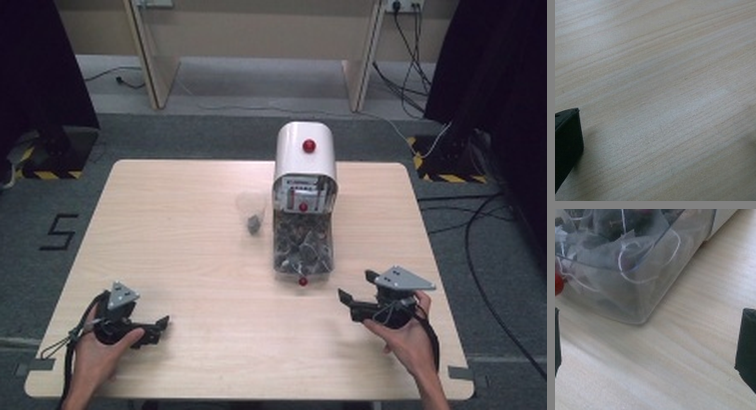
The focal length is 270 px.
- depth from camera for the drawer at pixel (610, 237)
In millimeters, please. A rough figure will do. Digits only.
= 172
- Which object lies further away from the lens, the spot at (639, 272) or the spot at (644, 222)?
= spot at (644, 222)
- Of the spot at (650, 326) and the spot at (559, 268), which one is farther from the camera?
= spot at (650, 326)
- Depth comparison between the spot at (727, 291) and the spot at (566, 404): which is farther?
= spot at (727, 291)
